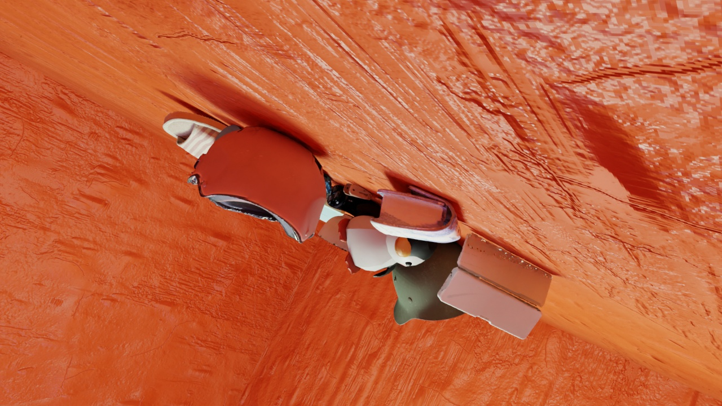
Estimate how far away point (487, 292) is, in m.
0.908
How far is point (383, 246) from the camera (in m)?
0.975
